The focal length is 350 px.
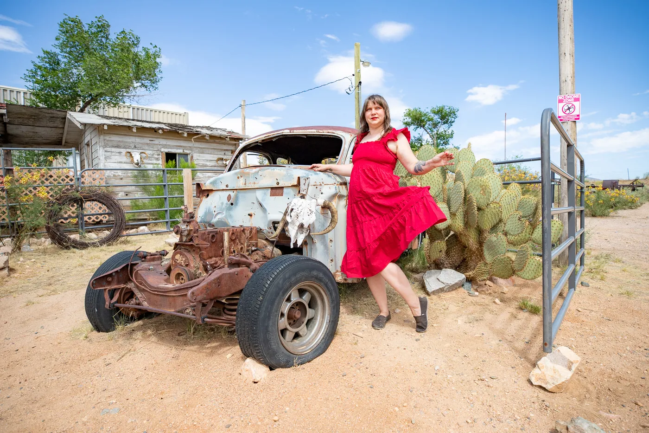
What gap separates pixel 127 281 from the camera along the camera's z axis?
292 cm

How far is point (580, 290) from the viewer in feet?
13.3

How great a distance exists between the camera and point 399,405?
1.98 meters

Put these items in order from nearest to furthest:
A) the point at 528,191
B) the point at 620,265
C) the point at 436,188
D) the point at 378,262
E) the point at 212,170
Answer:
the point at 378,262
the point at 436,188
the point at 620,265
the point at 528,191
the point at 212,170

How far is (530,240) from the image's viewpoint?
4246 millimetres

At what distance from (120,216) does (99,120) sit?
5.21 metres

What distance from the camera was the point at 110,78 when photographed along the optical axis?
2058 centimetres

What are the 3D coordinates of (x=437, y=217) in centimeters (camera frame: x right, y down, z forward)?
(86, 1, 266)

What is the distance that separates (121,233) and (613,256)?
9.57 m

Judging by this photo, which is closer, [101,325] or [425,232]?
[101,325]

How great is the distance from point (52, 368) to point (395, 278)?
2675 millimetres

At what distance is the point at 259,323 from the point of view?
218 cm

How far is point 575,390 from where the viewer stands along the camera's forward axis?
2088 millimetres

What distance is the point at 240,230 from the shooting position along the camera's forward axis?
9.71ft

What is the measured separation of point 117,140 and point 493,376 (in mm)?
13037

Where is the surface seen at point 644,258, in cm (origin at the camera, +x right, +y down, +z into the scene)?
(500, 66, 547)

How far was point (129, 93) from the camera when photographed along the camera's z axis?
72.0 feet

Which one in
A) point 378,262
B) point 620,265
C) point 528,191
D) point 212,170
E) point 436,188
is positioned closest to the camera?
point 378,262

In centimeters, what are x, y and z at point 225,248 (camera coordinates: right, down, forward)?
(-80, 26, 283)

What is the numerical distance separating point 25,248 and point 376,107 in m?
7.91

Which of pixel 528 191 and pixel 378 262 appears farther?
pixel 528 191

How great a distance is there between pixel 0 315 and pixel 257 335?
3.56 m
